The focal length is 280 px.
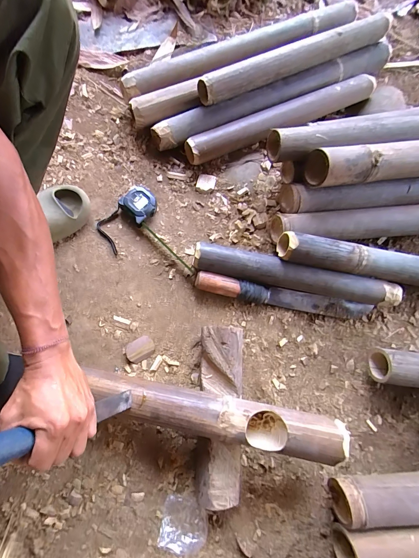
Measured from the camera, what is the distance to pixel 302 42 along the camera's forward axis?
2.029 feet

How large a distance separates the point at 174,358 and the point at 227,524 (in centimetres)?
27.0

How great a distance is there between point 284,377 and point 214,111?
22.17 inches

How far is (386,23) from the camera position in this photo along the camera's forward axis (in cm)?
66.6

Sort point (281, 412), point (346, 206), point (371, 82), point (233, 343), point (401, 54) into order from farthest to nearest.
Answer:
point (401, 54)
point (371, 82)
point (346, 206)
point (233, 343)
point (281, 412)

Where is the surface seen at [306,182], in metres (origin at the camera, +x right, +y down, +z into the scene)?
(0.173, -0.187, 0.560)

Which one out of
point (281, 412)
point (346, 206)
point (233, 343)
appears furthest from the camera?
point (346, 206)

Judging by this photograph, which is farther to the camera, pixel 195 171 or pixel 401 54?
pixel 401 54

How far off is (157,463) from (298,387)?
0.940ft

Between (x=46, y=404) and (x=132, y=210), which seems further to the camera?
(x=132, y=210)

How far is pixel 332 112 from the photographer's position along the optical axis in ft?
2.297

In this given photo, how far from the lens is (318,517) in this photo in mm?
493

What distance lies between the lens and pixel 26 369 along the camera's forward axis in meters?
0.277

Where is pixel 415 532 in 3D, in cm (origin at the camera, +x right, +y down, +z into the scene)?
(28.9, 36.9, 48.1)

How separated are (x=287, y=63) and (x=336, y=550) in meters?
0.887

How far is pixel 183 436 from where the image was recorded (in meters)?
0.503

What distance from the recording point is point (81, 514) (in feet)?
1.441

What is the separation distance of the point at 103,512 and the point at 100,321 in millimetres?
308

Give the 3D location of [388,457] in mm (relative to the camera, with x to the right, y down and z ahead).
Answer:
(296, 308, 558)

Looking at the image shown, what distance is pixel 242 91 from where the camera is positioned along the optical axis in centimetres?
60.0

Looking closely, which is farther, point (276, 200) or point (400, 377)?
point (276, 200)

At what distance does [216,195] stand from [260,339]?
0.313m

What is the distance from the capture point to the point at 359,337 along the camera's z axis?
60.3 centimetres
